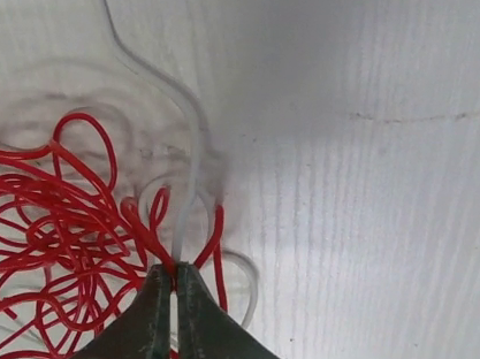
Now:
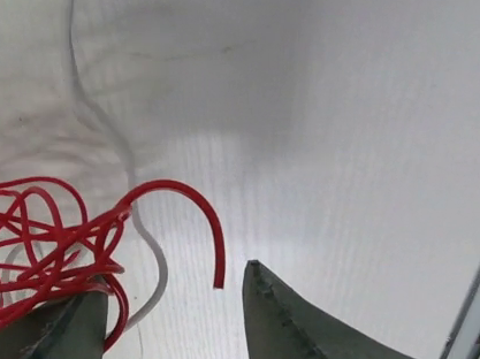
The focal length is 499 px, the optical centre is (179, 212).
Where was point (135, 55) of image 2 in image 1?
[355, 116]
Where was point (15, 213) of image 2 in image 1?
moved
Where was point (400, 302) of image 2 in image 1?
out of view
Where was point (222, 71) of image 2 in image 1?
[451, 138]
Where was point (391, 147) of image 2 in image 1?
out of view
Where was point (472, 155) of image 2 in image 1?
out of view
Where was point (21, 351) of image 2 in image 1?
on the gripper
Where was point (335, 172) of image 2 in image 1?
out of view
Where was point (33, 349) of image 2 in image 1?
on the gripper
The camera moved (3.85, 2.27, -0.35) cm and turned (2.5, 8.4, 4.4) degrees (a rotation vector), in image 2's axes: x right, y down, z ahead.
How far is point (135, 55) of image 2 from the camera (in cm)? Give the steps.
Match in image 1: (355, 116)
Lens distortion: small
With the camera's turn undone = (355, 116) rotated by (-2.5, -8.4, -4.4) degrees = (269, 132)
Shift in x = 269 − 135 = 134 px
Pixels from centre = 269 − 179 = 90 px
Depth = (focal length × move right − pixels from centre × move ahead) ÷ shift = (499 × 3.85 − 90 × (-0.35)) ÷ 134 = (1921.15 − (-31.5)) ÷ 134 = 1952.65 ÷ 134 = 14.6 cm
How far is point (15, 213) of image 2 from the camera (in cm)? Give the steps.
Match in image 1: it moved, so can't triangulate
Depth ≈ 18.2 cm
